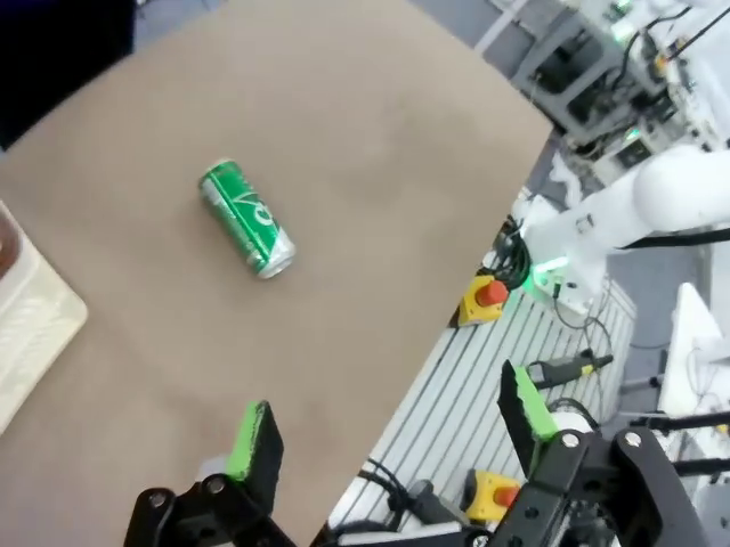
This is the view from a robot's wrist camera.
depth of the can at (246,218)
42.6 cm.
Which is closer: the point at (363,349), the point at (222,481)?
The point at (222,481).
am i right that the point at (621,120) is further from camera than the point at (456,266)
Write 1 for yes and 0 for no.
1
What distance separates the point at (641,258) from the camera?
246.8 cm.
depth from camera for the point at (281,313)
45.8 cm.
Would you say the point at (55,223) sits under 70 cm away from the camera? Write 1 for yes and 0 for no.
1
What's the length of the vector from the point at (621,120) to the can at (246,218)?
257.3 cm.
Measure the point at (363,349) to the point at (222,481), straight line.
39.1 cm.
